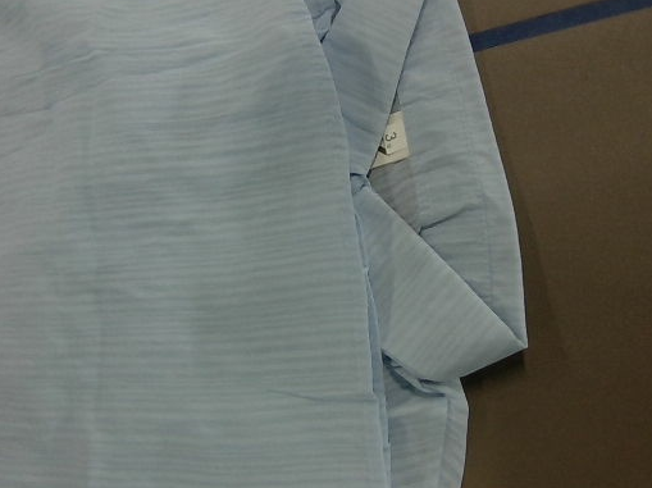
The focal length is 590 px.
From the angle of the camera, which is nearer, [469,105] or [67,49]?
[469,105]

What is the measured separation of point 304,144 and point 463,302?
0.109m

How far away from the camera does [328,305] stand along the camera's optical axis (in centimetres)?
28.7

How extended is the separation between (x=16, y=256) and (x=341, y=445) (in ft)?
0.736

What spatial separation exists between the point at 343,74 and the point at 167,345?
6.63 inches

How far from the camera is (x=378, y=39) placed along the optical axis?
30.2cm

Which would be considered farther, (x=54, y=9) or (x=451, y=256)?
(x=54, y=9)

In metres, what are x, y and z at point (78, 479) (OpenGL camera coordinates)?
(-0.129, -0.123, -0.316)

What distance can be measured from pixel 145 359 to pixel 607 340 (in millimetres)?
225

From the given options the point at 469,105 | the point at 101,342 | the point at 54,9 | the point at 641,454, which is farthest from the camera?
the point at 54,9

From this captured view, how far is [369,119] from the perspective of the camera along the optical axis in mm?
298

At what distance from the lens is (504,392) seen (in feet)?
0.837

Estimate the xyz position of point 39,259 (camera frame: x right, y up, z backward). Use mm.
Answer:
(-167, -9, -350)

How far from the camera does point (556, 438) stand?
24.5cm

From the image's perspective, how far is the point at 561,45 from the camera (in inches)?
10.73

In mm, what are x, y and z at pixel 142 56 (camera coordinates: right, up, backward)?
(-106, 109, -345)

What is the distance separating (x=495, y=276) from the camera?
0.262 meters

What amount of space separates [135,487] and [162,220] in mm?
137

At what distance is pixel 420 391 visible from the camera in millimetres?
265

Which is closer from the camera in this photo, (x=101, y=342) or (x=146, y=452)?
(x=146, y=452)

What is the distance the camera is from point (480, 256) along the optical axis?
26.6cm

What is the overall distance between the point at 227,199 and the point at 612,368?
0.657 feet

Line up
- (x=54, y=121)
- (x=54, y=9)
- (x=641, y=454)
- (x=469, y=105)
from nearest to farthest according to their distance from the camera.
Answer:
(x=641, y=454) < (x=469, y=105) < (x=54, y=121) < (x=54, y=9)
